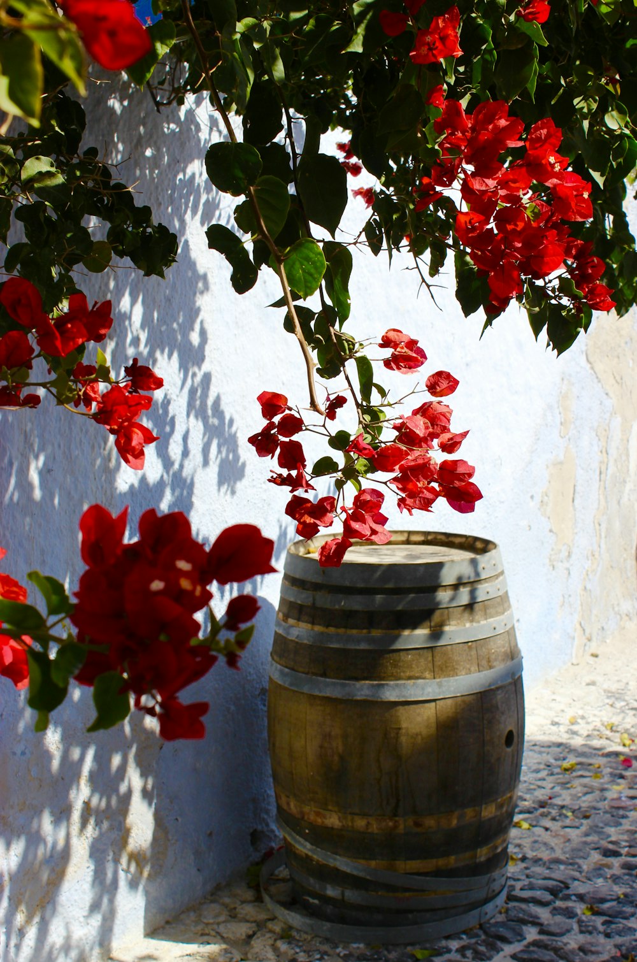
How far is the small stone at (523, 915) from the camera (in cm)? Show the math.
Opposite edges: (506, 915), (544, 918)
Physical size ~ 8.8 cm
Size in pixels = sqrt((544 - 506)**2 + (918 - 915)**2) = 38 px
Focal length ~ 870 px
Depth = focal length * physical size / size in pixels = 870 * 8.8 / 38 = 201.5 cm
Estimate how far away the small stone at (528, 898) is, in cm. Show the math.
Opposite edges: (509, 893), (554, 900)
Physical size ~ 11.0 cm
Size in pixels = sqrt((554 - 509)**2 + (900 - 893)**2) = 46 px
Depth = focal length * physical size / size in pixels = 870 * 11.0 / 46 = 208.0 cm
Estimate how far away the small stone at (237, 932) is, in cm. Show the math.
Opposite edges: (217, 926), (256, 930)
Physical size ~ 8.9 cm
Size in pixels = sqrt((256 - 217)**2 + (930 - 926)**2) = 39 px
Depth = focal length * physical size / size in pixels = 870 * 8.9 / 39 = 198.5 cm
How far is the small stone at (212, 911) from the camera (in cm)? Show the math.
Opposite edges: (199, 913), (228, 913)
Physical size ~ 6.8 cm
Size in pixels = 228 - 199 = 29 px
Depth = focal length * physical size / size in pixels = 870 * 6.8 / 29 = 204.0 cm
